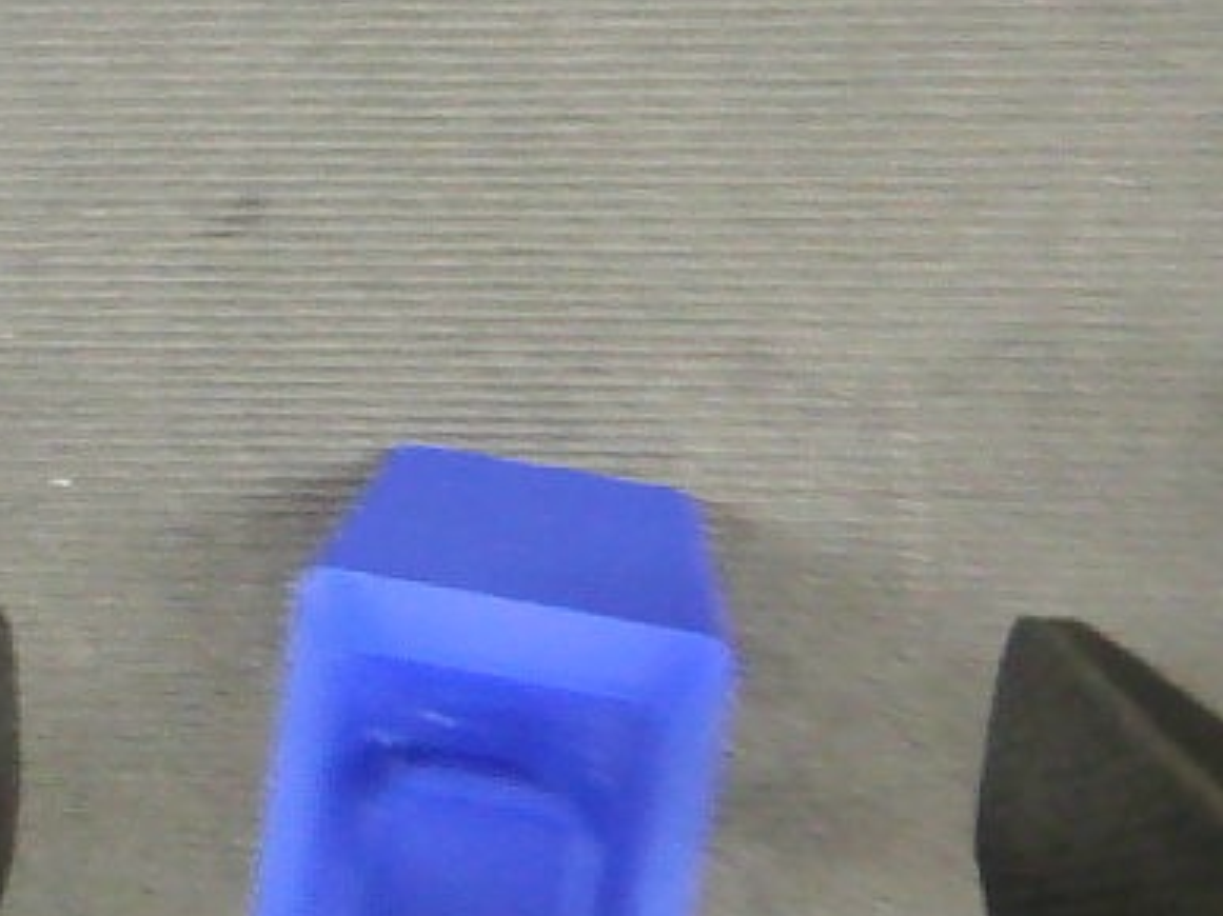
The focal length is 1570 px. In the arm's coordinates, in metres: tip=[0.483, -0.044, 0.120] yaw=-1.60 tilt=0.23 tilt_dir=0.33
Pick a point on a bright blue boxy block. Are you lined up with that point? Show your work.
Bright blue boxy block: at (507, 671)
Where the gripper would land: (541, 569)
Offset right in the image: about -0.003 m
Offset up in the image: about -0.009 m
Image right, in the arm's axes = (cos(yaw), sin(yaw)) = (cos(-1.60), sin(-1.60)) = (-0.029, -1.000)
Image up, in the arm's axes = (-sin(yaw), cos(yaw)) = (1.000, -0.029)
Move = offset right * image right + offset up * image up = -0.003 * (-0.029, -1.000) + (-0.009) * (1.000, -0.029) = (-0.009, 0.003) m
New position = tip + move = (0.483, -0.044) + (-0.009, 0.003) = (0.474, -0.041) m
Distance to move = sqrt((-0.009)^2 + 0.003^2) = 0.009 m
Lined up (within 0.02 m)? 0.009 < 0.02, so yes
